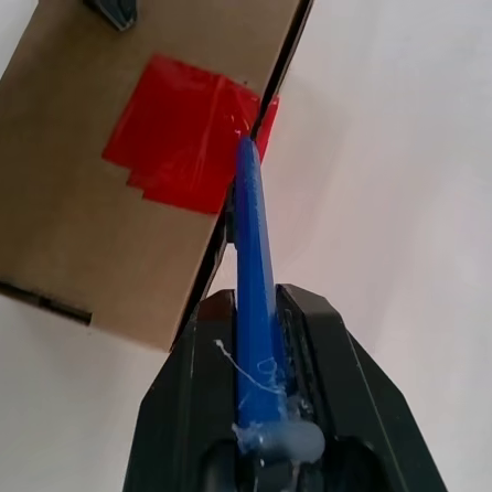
i wonder if the red tape at pixel [183, 134] is wider than 5.5 cm
(yes/no)
No.
how far away is the red tape at pixel [183, 134] from the camera in this shot
13.5 cm.
How far is the blue cutter at pixel [254, 287] from where the picture was taken?
8.0 cm.
